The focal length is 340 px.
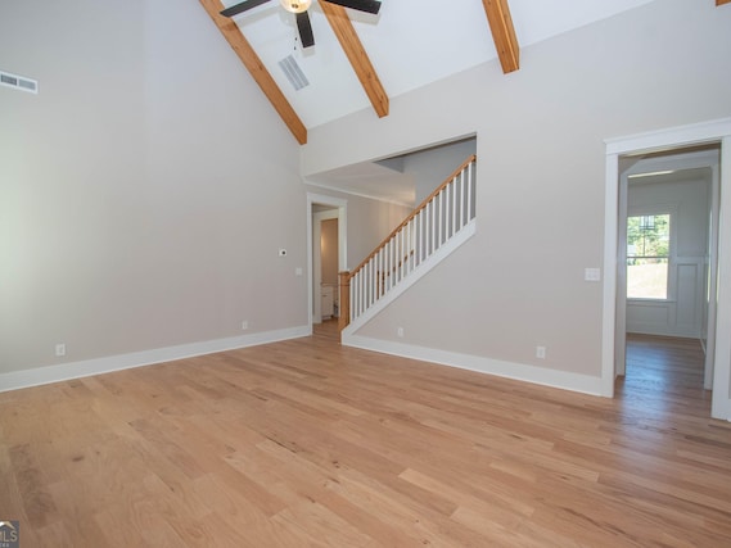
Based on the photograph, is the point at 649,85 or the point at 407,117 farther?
the point at 407,117

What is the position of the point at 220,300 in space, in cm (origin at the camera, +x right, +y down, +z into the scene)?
(-214, 39, 484)

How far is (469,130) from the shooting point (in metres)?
3.98

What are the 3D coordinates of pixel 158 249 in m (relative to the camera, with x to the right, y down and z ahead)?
(-2.67, -0.32, 4.20)

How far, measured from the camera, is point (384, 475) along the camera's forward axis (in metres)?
1.97

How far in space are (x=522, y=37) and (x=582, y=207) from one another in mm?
1842

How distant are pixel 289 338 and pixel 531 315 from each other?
147 inches

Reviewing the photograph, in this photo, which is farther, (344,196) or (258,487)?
(344,196)

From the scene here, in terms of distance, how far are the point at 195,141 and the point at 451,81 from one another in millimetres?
3419

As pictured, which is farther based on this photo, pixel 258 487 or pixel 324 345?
pixel 324 345

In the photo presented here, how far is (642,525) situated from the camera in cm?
165

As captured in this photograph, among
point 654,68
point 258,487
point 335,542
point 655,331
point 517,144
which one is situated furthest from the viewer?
point 655,331

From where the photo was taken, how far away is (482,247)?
3.95 meters

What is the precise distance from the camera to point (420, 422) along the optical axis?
2655 millimetres

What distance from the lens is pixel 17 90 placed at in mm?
3200

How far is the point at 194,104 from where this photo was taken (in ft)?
14.8

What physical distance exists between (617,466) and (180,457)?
2.70 meters

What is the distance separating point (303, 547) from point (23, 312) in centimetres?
377

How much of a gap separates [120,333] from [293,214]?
10.1 ft

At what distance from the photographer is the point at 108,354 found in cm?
381

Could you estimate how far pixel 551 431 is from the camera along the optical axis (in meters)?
2.56

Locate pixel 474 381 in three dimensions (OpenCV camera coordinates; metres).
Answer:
(1.14, 1.14, 3.64)

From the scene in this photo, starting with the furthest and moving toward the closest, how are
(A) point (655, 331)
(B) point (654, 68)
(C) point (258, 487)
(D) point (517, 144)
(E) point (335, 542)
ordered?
(A) point (655, 331), (D) point (517, 144), (B) point (654, 68), (C) point (258, 487), (E) point (335, 542)
